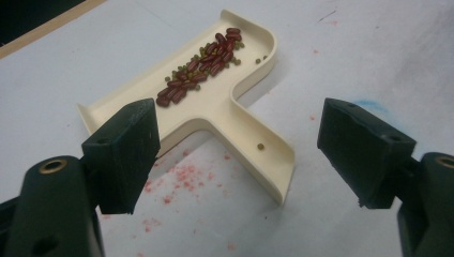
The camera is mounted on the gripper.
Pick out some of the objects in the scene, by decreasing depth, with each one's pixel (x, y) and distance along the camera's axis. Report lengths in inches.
red bean: [236, 36], 9.2 in
red bean: [230, 44], 9.0 in
red bean: [193, 65], 8.8 in
red bean: [182, 75], 8.7 in
red bean: [216, 69], 8.5 in
red bean: [173, 84], 8.5 in
red bean: [200, 77], 8.4 in
red bean: [191, 85], 8.3 in
red bean: [180, 94], 8.2 in
red bean: [163, 102], 8.2 in
cream plastic tray: [214, 108], 7.7 in

